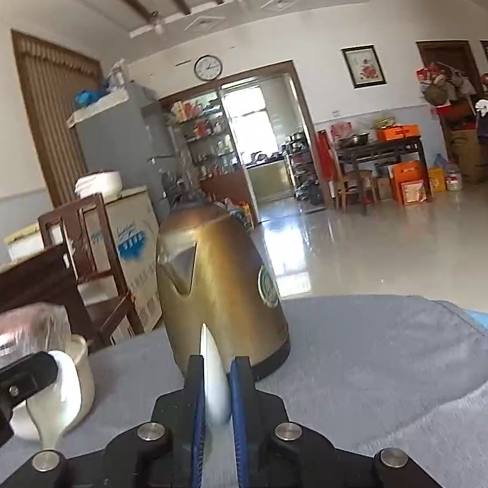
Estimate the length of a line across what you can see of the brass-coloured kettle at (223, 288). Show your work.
Actual span ~ 13.6 cm
Edge pixels: (161, 307), (271, 274)
Span in the image = sqrt((271 - 161)**2 + (307 - 274)**2) = 115 px
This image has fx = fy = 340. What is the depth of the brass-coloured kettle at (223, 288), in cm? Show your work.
Depth = focal length * actual span / span in the image = 340 * 13.6 / 115 = 40.2 cm
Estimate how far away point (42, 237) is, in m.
1.52
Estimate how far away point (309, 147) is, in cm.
414.0
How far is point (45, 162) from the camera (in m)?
2.28
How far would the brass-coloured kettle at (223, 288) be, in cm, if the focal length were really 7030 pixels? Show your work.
Depth = focal length * actual span / span in the image = 7030 * 13.6 / 115 = 831.4 cm
